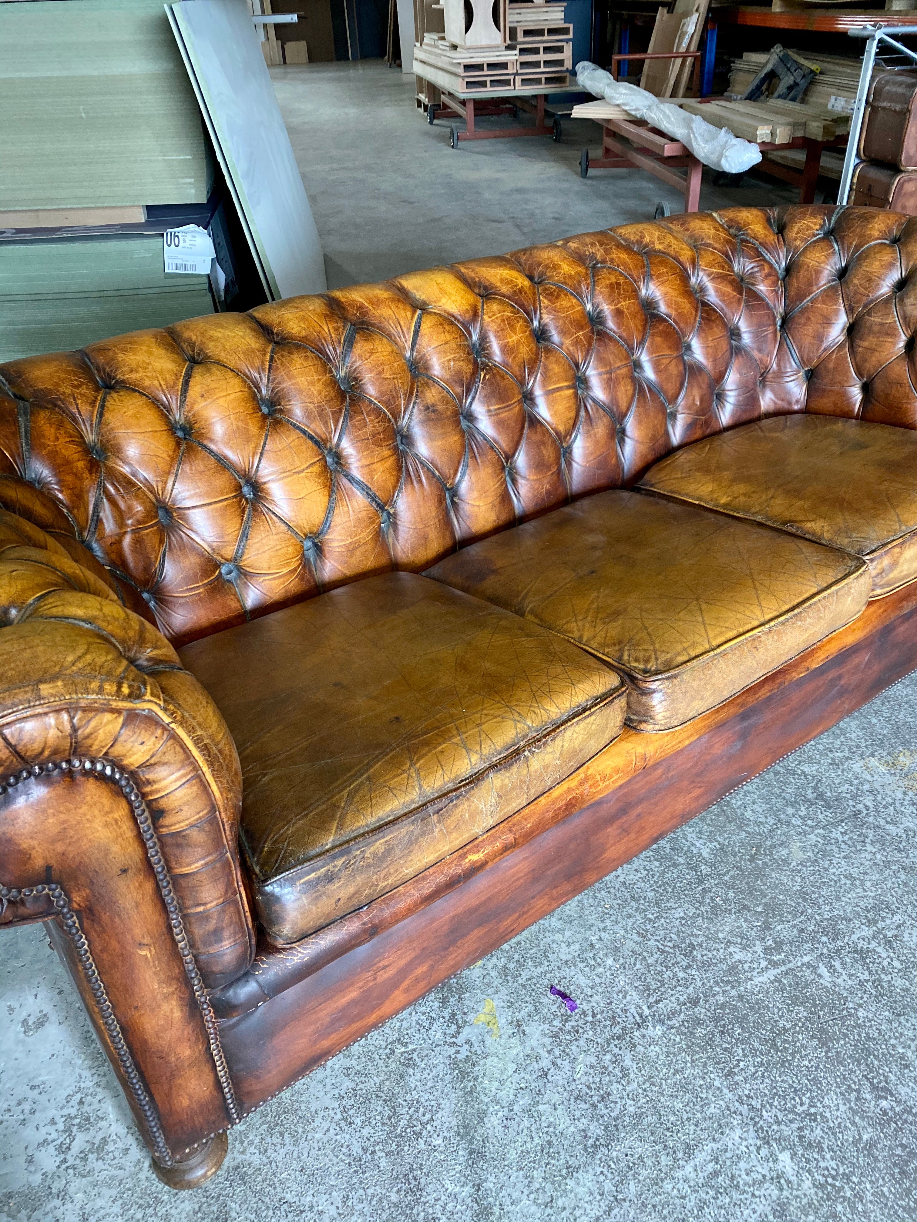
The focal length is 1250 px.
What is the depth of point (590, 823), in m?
1.707
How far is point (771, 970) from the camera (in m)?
1.719
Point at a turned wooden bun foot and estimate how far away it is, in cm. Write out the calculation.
Position in the image: (196, 1165)
Edges: (164, 1183), (227, 1145)
Size in pixels = √((227 - 164)² + (1183 - 1145)²) = 74 px
Actual size ≈ 9.3 cm
Distance = focal length · actual size / size in pixels = 1250 · 9.3 / 74 = 157.1 cm
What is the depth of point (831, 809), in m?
1.872
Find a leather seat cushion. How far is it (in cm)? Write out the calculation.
Position in the image: (390, 735)
Edges: (243, 793), (592, 658)
Size in pixels = √((592 - 243)² + (793 - 658)²) = 374 px
Actual size ≈ 48.4 cm
Distance = focal length · actual size / size in pixels = 1250 · 48.4 / 374 = 161.8 cm
